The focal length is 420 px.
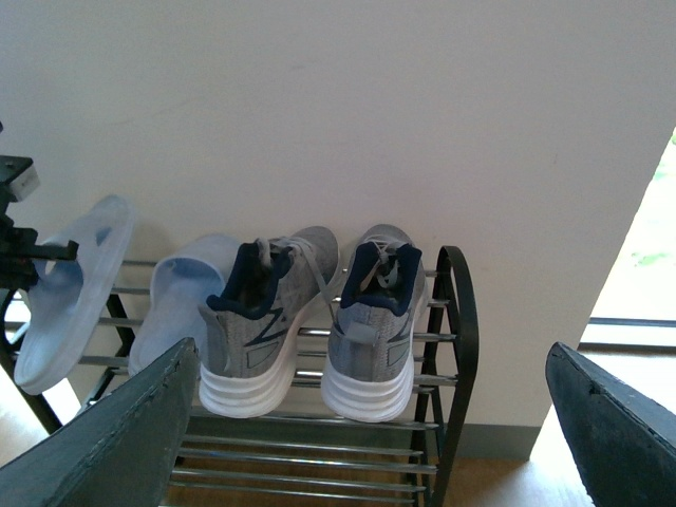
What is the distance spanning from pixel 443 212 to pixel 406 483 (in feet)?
1.664

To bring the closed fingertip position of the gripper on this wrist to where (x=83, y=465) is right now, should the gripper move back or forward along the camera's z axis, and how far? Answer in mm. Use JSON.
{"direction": "back", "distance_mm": 39}

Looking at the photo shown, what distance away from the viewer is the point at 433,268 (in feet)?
1.971

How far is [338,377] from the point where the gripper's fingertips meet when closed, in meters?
0.305

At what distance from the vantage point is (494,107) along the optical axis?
0.494 metres

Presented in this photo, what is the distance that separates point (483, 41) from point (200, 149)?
35.8 cm

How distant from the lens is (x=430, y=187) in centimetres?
54.8

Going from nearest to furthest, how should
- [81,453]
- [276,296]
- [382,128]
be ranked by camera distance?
1. [81,453]
2. [276,296]
3. [382,128]

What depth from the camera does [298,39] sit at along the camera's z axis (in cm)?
46.3

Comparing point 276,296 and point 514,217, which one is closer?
point 276,296

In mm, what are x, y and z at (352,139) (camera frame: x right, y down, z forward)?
(17, -147, 520)

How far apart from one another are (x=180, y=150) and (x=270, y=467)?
651 mm

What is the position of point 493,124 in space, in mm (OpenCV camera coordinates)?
(187, -162, 504)

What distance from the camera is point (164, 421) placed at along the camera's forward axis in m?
0.082

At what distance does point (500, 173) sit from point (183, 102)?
403 millimetres

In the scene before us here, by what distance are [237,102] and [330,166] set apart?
5.33 inches

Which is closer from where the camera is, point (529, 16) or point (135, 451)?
point (135, 451)

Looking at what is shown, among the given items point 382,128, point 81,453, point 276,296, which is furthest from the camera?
point 382,128

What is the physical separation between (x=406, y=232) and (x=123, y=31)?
0.417m

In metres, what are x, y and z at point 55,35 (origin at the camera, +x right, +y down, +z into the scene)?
(-0.320, -0.253, 0.472)

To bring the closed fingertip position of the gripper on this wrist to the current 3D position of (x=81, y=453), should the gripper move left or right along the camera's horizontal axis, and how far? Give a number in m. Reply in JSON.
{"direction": "left", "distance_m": 0.047}

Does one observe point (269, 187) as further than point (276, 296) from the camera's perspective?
Yes

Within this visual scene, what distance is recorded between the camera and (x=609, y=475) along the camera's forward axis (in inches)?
3.08

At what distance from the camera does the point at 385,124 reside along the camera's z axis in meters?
0.508

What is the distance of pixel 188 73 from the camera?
19.20 inches

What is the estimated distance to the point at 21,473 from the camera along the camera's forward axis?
60 mm

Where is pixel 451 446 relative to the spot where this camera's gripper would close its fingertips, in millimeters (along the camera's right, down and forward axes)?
(104, 163, 313)
